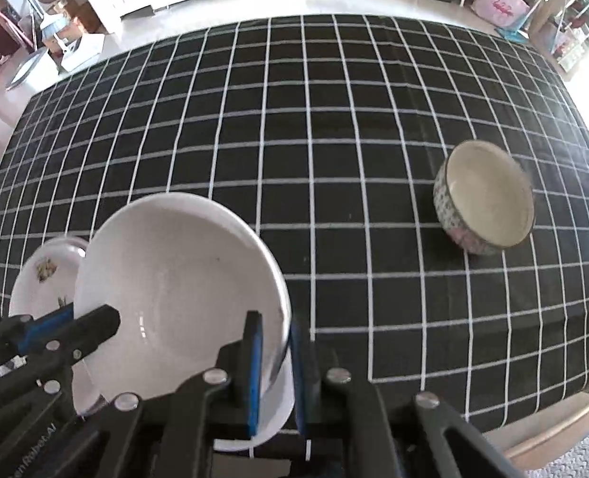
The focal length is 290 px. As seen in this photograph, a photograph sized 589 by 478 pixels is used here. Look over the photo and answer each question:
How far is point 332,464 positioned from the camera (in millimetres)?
201

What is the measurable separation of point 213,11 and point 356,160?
1.374m

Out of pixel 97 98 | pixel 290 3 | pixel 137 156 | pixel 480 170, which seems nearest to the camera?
pixel 480 170

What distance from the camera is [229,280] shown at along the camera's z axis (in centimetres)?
15.5

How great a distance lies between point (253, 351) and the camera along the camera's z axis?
0.095 meters

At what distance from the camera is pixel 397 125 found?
0.974 ft

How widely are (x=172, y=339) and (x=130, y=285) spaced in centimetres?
4.0

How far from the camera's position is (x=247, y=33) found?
0.362m

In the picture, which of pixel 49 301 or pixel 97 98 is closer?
pixel 49 301

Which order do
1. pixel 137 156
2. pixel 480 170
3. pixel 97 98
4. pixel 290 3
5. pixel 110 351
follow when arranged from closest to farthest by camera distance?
pixel 110 351 < pixel 480 170 < pixel 137 156 < pixel 97 98 < pixel 290 3

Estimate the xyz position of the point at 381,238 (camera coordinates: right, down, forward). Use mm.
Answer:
(81, 0, 262)

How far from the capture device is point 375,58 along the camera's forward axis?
1.087 feet

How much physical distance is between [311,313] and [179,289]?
0.414 feet

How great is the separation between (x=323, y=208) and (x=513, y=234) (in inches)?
7.17

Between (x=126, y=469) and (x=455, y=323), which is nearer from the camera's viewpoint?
(x=126, y=469)

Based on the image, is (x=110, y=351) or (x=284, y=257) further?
(x=284, y=257)

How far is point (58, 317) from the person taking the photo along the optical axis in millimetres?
114

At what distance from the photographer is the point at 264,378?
0.335 feet

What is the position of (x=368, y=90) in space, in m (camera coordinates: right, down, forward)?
(0.093, -0.181, 0.314)

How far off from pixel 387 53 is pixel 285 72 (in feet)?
0.496

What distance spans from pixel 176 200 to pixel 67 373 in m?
0.093

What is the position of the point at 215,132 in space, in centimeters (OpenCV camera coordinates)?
(-8.9, -12.2, 30.7)

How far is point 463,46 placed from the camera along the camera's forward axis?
1.117 feet
